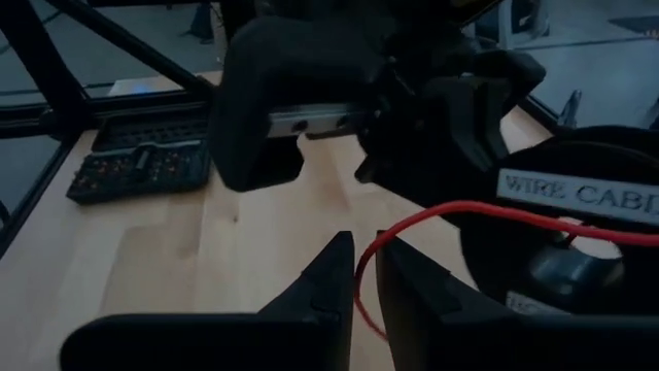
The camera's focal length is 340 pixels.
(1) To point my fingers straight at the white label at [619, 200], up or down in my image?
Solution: up
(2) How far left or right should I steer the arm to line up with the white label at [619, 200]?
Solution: right: 6.4 cm
